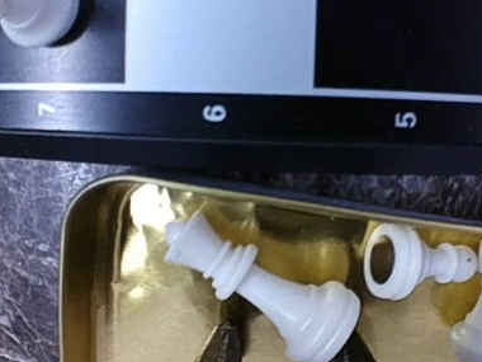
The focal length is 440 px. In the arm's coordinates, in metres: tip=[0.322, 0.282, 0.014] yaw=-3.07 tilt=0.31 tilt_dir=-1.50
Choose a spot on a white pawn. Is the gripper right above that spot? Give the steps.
White pawn: at (449, 263)
Going straight down, the gripper lands at: (282, 342)
Gap right in the picture ≈ 0.035 m
Gap up in the picture ≈ 0.023 m
Picture right, in the arm's axes = (cos(yaw), sin(yaw)) = (cos(-3.07), sin(-3.07)) = (-0.997, -0.072)
Picture up, in the arm's axes = (-sin(yaw), cos(yaw)) = (0.072, -0.997)
Move = gap right × picture right + gap up × picture up = 0.035 × (-0.997, -0.072) + 0.023 × (0.072, -0.997) = (-0.033, -0.025) m
Goal = tip + move = (0.322, 0.282) + (-0.033, -0.025) = (0.289, 0.257) m
Length of the move = √((-0.033)² + (-0.025)²) = 0.041 m
Lined up (within 0.02 m)? 0.041 ≥ 0.02, so no
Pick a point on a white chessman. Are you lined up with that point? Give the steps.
White chessman: at (313, 318)
Going straight down, the gripper lands at: (282, 342)
Gap right in the picture ≈ 0.005 m
Gap up in the picture ≈ 0.018 m
Picture right, in the arm's axes = (cos(yaw), sin(yaw)) = (cos(-3.07), sin(-3.07)) = (-0.997, -0.072)
Picture up, in the arm's axes = (-sin(yaw), cos(yaw)) = (0.072, -0.997)
Move = gap right × picture right + gap up × picture up = 0.005 × (-0.997, -0.072) + 0.018 × (0.072, -0.997) = (-0.004, -0.018) m
Goal = tip + move = (0.322, 0.282) + (-0.004, -0.018) = (0.318, 0.264) m
Length of the move = √((-0.004)² + (-0.018)²) = 0.018 m
Lined up (within 0.02 m)? 0.018 < 0.02, so yes
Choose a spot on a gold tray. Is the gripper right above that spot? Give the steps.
Gold tray: at (138, 316)
Going straight down, the gripper lands at: (282, 342)
Gap right in the picture ≈ -0.035 m
Gap up in the picture ≈ 0.005 m
Picture right, in the arm's axes = (cos(yaw), sin(yaw)) = (cos(-3.07), sin(-3.07)) = (-0.997, -0.072)
Picture up, in the arm's axes = (-sin(yaw), cos(yaw)) = (0.072, -0.997)
Move = gap right × picture right + gap up × picture up = -0.035 × (-0.997, -0.072) + 0.005 × (0.072, -0.997) = (0.035, -0.002) m
Goal = tip + move = (0.322, 0.282) + (0.035, -0.002) = (0.357, 0.280) m
Length of the move = √(0.035² + (-0.002)²) = 0.035 m
Lined up (within 0.02 m)? 0.035 ≥ 0.02, so no
